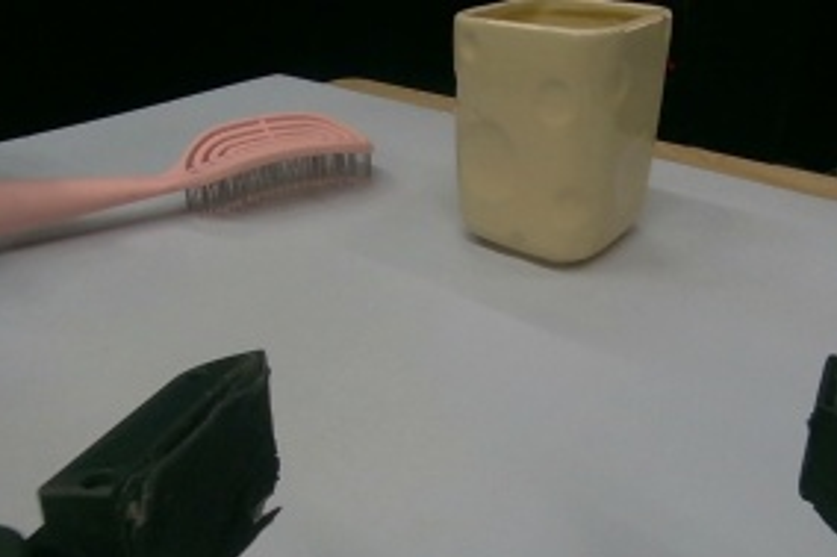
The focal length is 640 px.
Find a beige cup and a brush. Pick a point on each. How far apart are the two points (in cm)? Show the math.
Beige cup: pixel (558, 60), depth ≈ 26.3 cm
Brush: pixel (263, 154), depth ≈ 36.9 cm
Gap across the image ≈ 15.6 cm
Depth gap = 36.9 - 26.3 = 10.6 cm
Straight-line distance = √(gap across the image² + depth gap²) = √(15.6² + 10.6²) = 18.9 cm
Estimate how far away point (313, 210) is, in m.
0.385
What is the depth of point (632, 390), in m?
0.246
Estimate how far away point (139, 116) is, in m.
0.546
